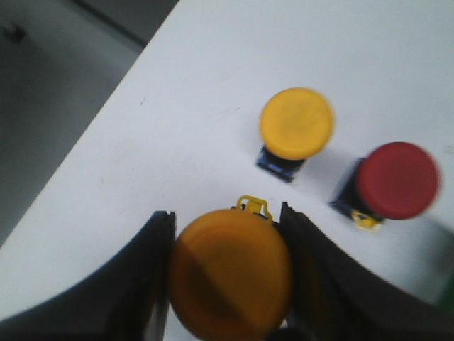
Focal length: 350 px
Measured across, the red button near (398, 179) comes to 0.036 meters.
